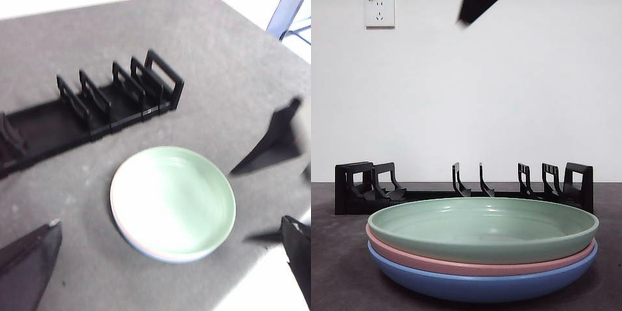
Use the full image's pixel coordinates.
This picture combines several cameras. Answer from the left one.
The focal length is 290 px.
Work out how far the green plate at [172, 200] is from the camera's viewpoint. [mm] Leave out the unit.
Answer: 512
how far apart the green plate at [172, 200] and point [212, 258]
[mm] Leave out the unit.
Answer: 115
Camera-to-rack at [76, 116] range? [mm] Leave out the unit.
Answer: 584
Which is closer to the camera if you compare point [178, 40] and point [216, 215]?
Answer: point [216, 215]
Please report the distance between the lens and point [107, 214]. [mm] Leave out the unit.
Answer: 478
Say the depth of point [45, 137]. [mm] Leave out the unit.
Answer: 542
Next, the distance between point [107, 214] and the rack at [76, 116]. [mm] Leave out the unit.
Answer: 215
Which is closest to the camera between point [285, 94] and point [23, 59]?
Answer: point [23, 59]
